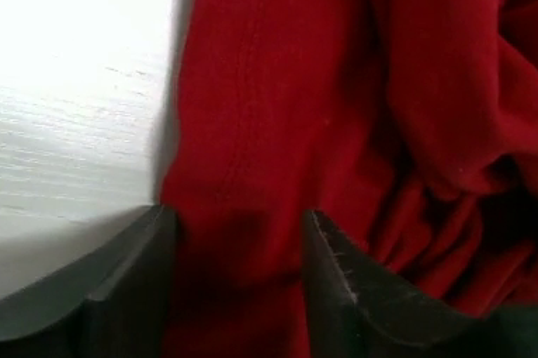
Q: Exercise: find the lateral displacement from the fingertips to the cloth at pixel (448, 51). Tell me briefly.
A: Best guess: 5.9 cm right.
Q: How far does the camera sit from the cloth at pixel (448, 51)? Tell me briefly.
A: I'd estimate 15.4 cm.
